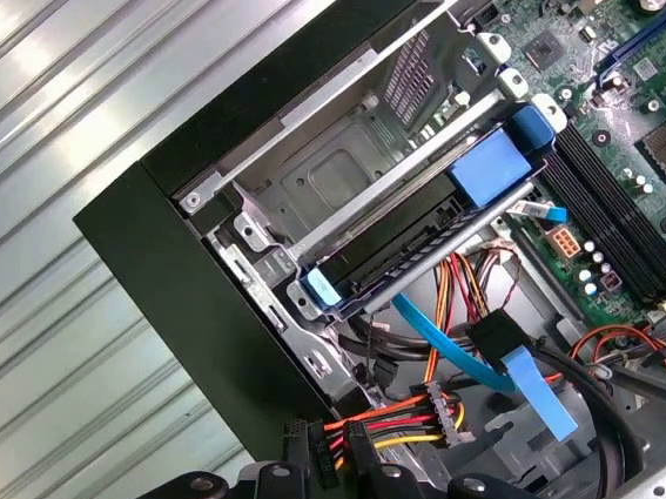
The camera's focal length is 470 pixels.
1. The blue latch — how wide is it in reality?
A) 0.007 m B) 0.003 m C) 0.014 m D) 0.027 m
D) 0.027 m
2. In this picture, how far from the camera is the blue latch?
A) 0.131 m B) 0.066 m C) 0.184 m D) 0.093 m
C) 0.184 m
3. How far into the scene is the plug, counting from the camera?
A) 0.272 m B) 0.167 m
B) 0.167 m
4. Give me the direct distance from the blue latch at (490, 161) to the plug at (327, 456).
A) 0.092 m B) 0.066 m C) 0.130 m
C) 0.130 m
